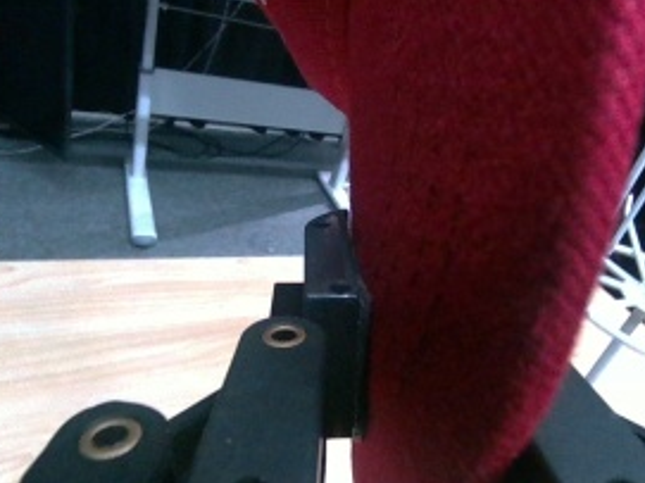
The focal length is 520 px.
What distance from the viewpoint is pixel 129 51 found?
1.843 meters

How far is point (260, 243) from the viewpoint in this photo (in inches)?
62.79

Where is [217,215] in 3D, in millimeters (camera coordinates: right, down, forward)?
(-336, -84, 1659)

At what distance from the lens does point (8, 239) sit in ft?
4.294

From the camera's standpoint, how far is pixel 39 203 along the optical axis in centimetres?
146.6

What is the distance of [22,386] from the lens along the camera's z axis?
0.342 metres

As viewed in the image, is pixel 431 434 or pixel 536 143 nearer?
pixel 536 143

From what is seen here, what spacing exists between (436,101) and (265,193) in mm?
1820

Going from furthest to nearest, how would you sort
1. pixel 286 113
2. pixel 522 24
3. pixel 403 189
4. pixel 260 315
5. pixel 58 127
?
1. pixel 286 113
2. pixel 58 127
3. pixel 260 315
4. pixel 403 189
5. pixel 522 24

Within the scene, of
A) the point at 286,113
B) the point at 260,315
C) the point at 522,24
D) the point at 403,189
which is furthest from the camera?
the point at 286,113

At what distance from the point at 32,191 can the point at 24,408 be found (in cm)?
137.4

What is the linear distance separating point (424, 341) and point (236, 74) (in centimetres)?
192.1

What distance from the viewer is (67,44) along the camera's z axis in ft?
4.246

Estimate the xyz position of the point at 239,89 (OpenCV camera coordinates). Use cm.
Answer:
(-26.6, -48.8, 164.9)

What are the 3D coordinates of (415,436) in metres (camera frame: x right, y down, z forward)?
(0.014, 0.029, 0.077)

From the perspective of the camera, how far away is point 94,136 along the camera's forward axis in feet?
6.149

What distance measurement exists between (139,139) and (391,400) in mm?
1661

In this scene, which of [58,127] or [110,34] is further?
[110,34]

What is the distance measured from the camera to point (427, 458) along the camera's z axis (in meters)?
0.075

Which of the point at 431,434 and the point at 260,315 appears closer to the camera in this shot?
the point at 431,434

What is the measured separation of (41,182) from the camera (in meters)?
1.555

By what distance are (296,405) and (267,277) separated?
1.505ft

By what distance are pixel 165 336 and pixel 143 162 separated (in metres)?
1.363
